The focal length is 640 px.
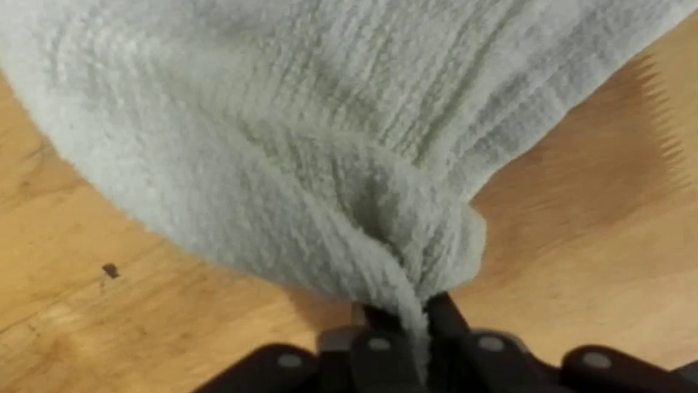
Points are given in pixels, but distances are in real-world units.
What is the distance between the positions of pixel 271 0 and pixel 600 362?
0.114 meters

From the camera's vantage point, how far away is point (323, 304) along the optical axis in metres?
0.225

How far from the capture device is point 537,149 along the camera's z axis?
0.673 ft

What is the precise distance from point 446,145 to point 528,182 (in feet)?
0.152

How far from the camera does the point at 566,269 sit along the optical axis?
226 mm

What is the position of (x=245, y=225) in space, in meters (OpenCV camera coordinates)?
(-0.027, 0.008, 0.160)

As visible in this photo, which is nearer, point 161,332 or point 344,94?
point 344,94

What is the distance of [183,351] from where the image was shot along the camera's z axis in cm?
22.7

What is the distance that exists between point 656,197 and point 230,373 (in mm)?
162

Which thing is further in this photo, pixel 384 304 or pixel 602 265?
pixel 602 265

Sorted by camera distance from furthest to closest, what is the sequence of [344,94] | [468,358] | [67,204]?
[67,204]
[344,94]
[468,358]

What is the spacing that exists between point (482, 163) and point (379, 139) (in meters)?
0.031

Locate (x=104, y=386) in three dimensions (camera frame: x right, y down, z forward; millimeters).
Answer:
(-93, 72, 231)

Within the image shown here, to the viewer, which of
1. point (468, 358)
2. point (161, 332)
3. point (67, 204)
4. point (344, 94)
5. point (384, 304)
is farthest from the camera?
point (161, 332)

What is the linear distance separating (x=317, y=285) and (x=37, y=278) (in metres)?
0.112

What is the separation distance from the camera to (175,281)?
214 millimetres

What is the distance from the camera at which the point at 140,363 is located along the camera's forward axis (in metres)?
0.228

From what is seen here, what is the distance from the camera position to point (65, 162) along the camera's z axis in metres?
0.190

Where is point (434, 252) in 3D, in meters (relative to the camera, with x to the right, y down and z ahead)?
(0.021, 0.014, 0.160)

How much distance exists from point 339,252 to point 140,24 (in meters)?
0.077

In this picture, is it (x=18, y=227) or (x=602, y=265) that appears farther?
(x=602, y=265)

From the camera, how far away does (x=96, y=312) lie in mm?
216

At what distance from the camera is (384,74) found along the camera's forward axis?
0.172 metres
